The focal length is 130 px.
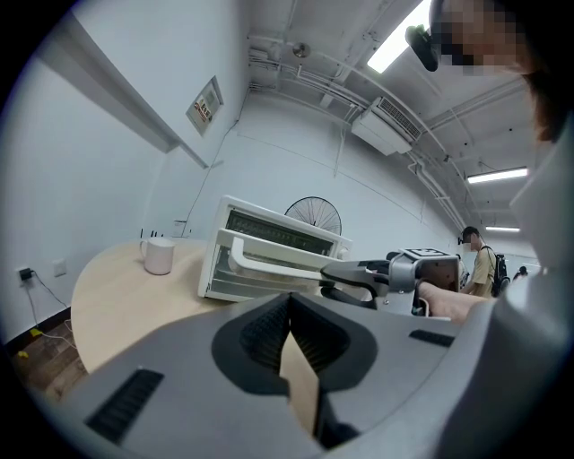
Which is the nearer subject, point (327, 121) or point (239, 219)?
point (239, 219)

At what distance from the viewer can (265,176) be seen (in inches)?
68.98

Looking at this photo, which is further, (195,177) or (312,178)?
(312,178)

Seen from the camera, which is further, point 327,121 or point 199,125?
point 327,121

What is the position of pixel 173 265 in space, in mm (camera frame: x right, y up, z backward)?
(-385, -126, -374)

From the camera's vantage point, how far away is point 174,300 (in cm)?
23.6

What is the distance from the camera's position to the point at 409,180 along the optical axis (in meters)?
2.226

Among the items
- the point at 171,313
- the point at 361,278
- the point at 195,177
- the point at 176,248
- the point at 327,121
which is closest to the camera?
the point at 361,278

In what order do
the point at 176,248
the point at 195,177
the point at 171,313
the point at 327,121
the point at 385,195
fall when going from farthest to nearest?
the point at 385,195
the point at 327,121
the point at 195,177
the point at 176,248
the point at 171,313

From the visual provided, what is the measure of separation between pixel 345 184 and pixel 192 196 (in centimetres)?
218.8

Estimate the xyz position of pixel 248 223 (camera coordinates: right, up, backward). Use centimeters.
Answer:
(-9.0, 1.3, -31.4)

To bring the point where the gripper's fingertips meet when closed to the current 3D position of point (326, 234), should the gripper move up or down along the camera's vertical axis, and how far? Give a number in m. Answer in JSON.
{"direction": "up", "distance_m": 0.038}

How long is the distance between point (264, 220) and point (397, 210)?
2.915 metres

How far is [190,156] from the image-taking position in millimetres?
1180

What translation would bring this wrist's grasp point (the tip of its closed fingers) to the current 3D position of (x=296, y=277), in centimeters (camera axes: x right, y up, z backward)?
(0.6, -1.4, -7.2)

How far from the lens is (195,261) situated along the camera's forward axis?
475 millimetres

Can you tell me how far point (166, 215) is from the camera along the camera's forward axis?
1126 mm

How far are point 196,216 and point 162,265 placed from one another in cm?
156.8

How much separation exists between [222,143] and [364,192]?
7.575 feet

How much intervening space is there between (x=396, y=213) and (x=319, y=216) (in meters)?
1.876

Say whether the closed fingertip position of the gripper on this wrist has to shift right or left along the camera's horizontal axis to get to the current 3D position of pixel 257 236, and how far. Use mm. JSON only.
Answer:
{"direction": "left", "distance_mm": 79}

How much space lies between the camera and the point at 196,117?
36.84 inches

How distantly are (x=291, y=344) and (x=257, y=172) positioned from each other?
6.061 ft

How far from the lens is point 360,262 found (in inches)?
7.19

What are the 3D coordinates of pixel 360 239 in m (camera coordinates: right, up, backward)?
(1.221, -0.177, -2.059)

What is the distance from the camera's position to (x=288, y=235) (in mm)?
354

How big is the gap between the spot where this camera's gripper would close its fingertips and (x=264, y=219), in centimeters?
23.1
